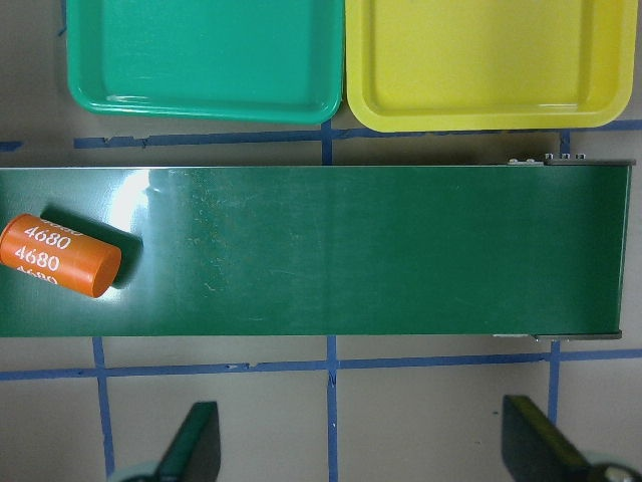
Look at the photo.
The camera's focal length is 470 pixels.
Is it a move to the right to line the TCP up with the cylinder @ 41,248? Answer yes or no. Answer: no
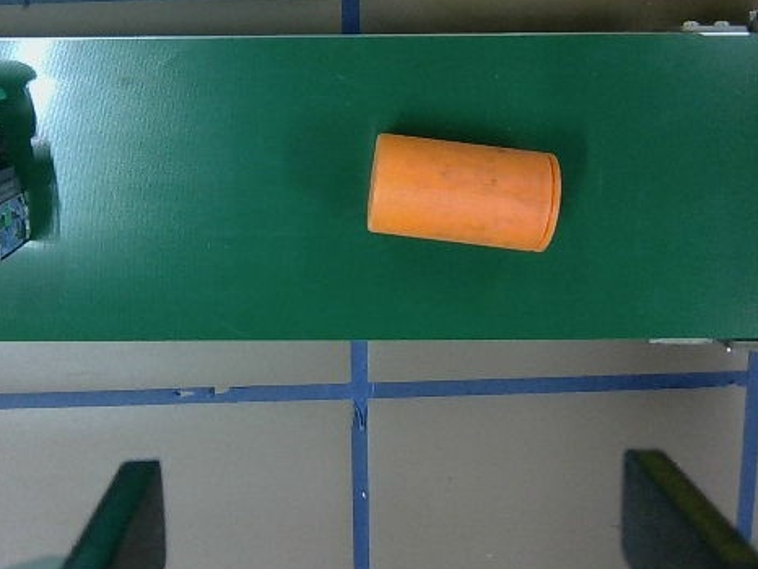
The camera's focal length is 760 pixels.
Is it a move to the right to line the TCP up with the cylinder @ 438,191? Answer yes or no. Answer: yes
